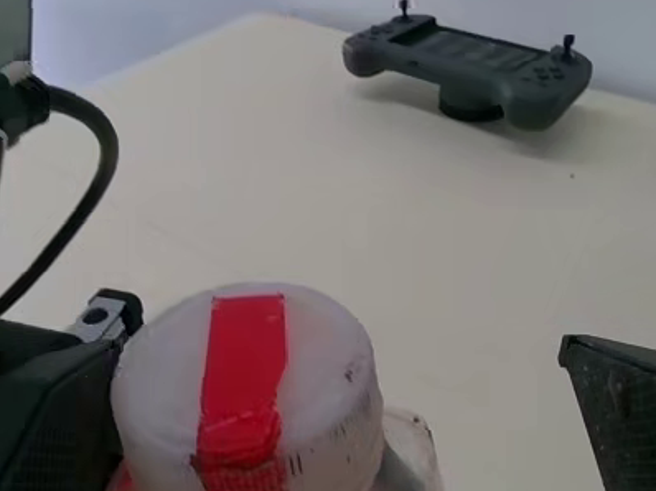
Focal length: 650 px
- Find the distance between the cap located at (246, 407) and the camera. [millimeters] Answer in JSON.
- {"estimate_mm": 81}
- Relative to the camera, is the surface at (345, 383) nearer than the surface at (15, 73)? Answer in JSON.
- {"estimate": true}
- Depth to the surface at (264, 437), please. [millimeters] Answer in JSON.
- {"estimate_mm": 82}
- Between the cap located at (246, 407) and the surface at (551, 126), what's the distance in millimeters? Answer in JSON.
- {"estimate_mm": 496}
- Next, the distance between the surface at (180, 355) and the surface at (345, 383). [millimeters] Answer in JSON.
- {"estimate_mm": 23}
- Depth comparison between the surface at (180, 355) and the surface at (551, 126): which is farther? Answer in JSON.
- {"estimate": "surface at (551, 126)"}
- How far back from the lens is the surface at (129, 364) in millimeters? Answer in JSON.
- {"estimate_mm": 86}
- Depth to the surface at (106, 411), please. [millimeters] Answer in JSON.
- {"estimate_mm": 83}
